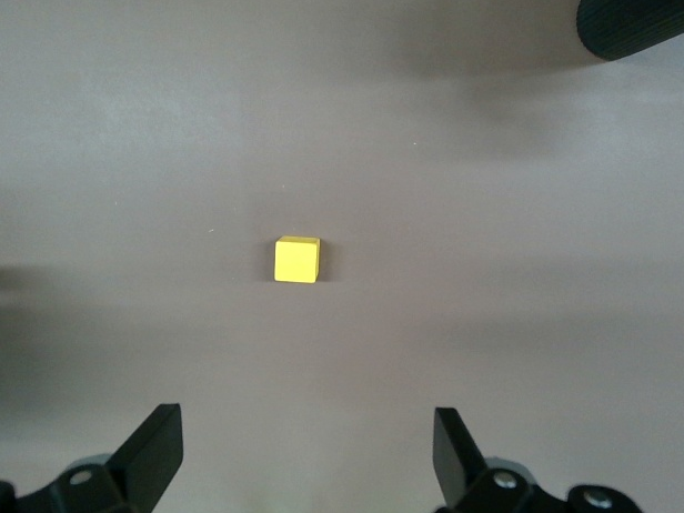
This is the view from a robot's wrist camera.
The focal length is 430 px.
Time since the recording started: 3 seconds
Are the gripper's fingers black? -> Yes, both of the gripper's fingers are black.
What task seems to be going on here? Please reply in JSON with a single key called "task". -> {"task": "possibly reaching for a small yellow block with a gripper"}
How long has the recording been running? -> 3 seconds
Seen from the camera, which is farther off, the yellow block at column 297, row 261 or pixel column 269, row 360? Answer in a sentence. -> Measured from the camera, the farther of the yellow block at column 297, row 261 and pixel column 269, row 360 is pixel column 269, row 360.
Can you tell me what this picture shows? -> A small yellow block sits on a plain greyish surface, with two black gripper fingers at the bottom and part of a dark, ridged object in the top right corner.
